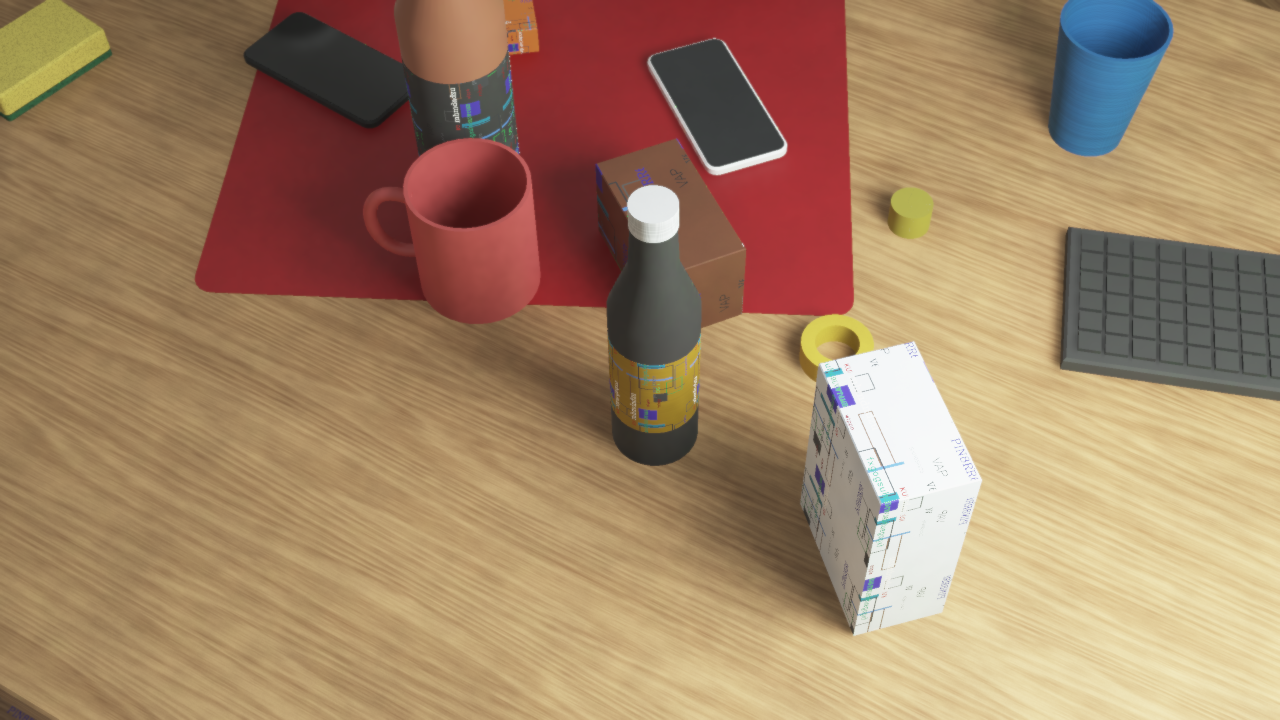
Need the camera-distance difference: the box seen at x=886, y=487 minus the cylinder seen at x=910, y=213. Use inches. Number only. -12.0
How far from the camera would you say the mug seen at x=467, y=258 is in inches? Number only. 42.9
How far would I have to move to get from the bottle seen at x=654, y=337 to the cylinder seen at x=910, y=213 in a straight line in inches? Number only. 12.2
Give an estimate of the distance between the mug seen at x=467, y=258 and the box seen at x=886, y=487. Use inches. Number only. 14.4
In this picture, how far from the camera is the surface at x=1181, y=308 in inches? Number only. 44.4
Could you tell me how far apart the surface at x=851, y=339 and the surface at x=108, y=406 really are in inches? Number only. 20.9
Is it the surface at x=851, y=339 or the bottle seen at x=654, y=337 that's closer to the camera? bottle seen at x=654, y=337
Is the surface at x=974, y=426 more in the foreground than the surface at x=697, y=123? Yep
